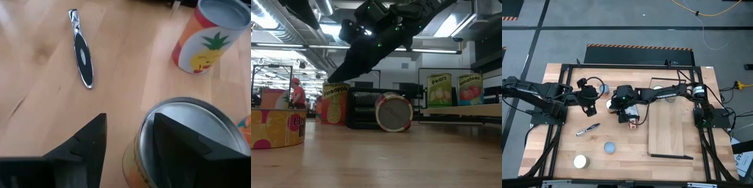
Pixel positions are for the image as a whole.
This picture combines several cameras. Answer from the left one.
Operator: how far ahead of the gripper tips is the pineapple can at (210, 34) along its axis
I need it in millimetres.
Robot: 106 mm ahead.
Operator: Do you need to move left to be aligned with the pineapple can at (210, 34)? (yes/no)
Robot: no
